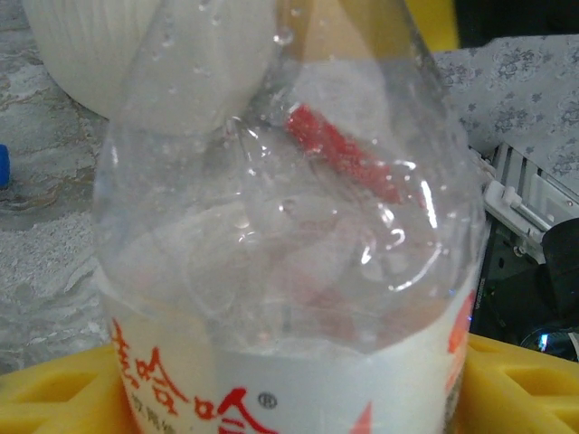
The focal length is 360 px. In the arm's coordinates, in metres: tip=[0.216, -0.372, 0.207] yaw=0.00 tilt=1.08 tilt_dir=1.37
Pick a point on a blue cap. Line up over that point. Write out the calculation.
Blue cap: pixel (4, 158)
Where the gripper would land: (201, 414)
Error right in the picture ≈ -0.165 m
Error up in the picture ≈ 0.148 m
Picture right, in the arm's axes = (cos(yaw), sin(yaw)) = (cos(0.00), sin(0.00)) = (1.000, 0.000)
Picture up, in the arm's axes = (-sin(yaw), cos(yaw)) = (0.000, 1.000)
Move = error right × picture right + error up × picture up = -0.165 × (1.000, 0.000) + 0.148 × (0.000, 1.000) = (-0.165, 0.148) m
Target = tip + move = (0.216, -0.372) + (-0.165, 0.148) = (0.051, -0.224) m
Length of the move = √((-0.165)² + 0.148²) = 0.222 m
Lined up already (within 0.02 m)? 0.222 ≥ 0.02, so no
